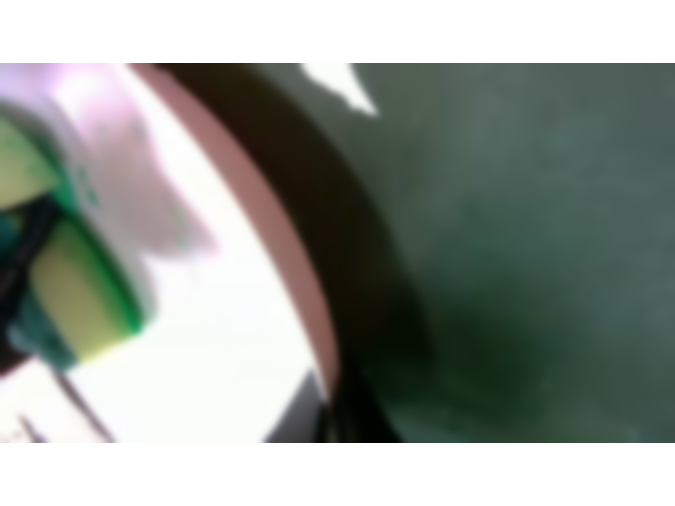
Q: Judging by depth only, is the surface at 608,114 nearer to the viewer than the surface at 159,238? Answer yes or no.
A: Yes
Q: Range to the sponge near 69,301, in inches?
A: 4.9 in
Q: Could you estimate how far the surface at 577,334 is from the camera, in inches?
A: 2.5 in
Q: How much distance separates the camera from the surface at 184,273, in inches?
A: 4.6 in
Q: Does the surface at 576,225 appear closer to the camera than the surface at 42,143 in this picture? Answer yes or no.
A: Yes
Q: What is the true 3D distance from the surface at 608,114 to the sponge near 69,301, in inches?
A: 6.4 in
